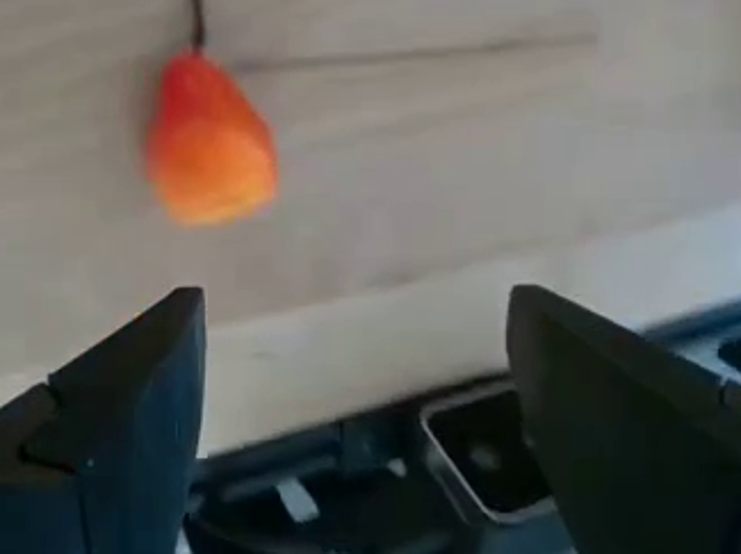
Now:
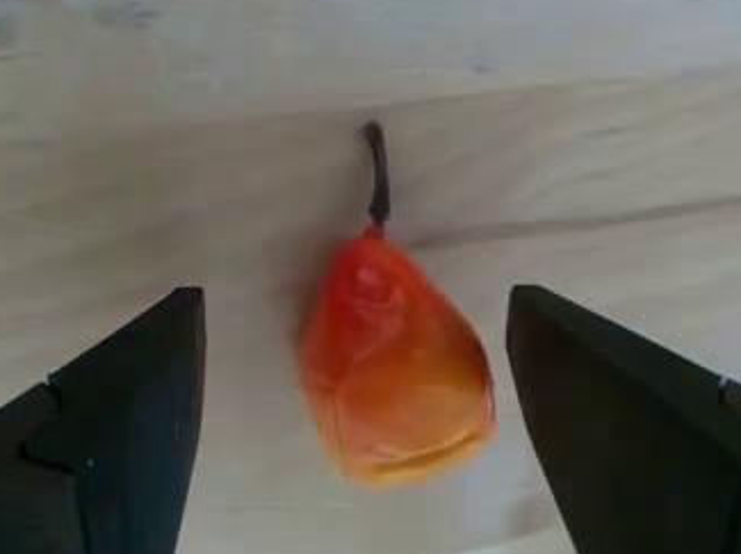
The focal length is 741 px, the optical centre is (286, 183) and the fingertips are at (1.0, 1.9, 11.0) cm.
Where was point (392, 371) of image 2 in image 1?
[211, 152]
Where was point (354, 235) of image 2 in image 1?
[181, 58]
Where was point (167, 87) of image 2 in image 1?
out of view
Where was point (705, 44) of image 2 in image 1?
out of view
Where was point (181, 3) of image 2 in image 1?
out of view
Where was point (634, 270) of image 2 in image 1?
[390, 96]
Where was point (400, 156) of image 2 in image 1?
[212, 3]
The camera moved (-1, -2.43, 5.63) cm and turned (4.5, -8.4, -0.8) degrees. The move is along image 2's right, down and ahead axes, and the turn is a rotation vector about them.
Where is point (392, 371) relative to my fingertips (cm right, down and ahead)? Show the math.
Same point in image 1: (211, 152)
Lens distortion: small
With the camera's turn undone = (211, 152) rotated by (-4.5, 8.4, 0.8) degrees = (320, 210)
Parallax in y = 210 − 371 = -161 px
Pixels from centre = 210 − 183 = 27 px
Depth = (focal length × move down − pixels from centre × move ahead) / parallax = (741 × (-2.43) − 27 × 5.63) / (-161) = (-1800.63 − 152.01) / (-161) = -1952.64 / (-161) = 12.1 cm
Right of the camera = (x − centre x) × depth / focal length = (392 − 286) × 12.1 / 741 = 1.7 cm
Down from the camera = (y − centre y) × depth / focal length = (371 − 183) × 12.1 / 741 = 3.1 cm
From the fingertips = (right, down, depth) − fingertips = (1.7, 3.1, 12.1) − (1.0, 1.9, 11.0) = (0.7, 1.2, 1.1) cm
Between the fingers? maybe
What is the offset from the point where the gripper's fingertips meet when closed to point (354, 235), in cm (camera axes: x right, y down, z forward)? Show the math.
Same point in image 1: (181, 58)
Lens distortion: small
With the camera's turn undone = (181, 58) rotated by (-4.5, 8.4, 0.8) degrees = (292, 118)
Parallax in y = 118 − 235 = -117 px
Pixels from centre = 118 − 183 = -65 px
Depth = (focal length × move down − pixels from centre × move ahead) / parallax = (741 × (-2.43) − (-65) × 5.63) / (-117) = (-1800.63 − (-365.95)) / (-117) = -1434.68 / (-117) = 12.3 cm
Right of the camera = (x − centre x) × depth / focal length = (354 − 286) × 12.3 / 741 = 1.1 cm
Down from the camera = (y − centre y) × depth / focal length = (235 − 183) × 12.3 / 741 = 0.9 cm
From the fingertips = (right, down, depth) − fingertips = (1.1, 0.9, 12.3) − (1.0, 1.9, 11.0) = (0.1, -1.0, 1.3) cm
Between the fingers? no
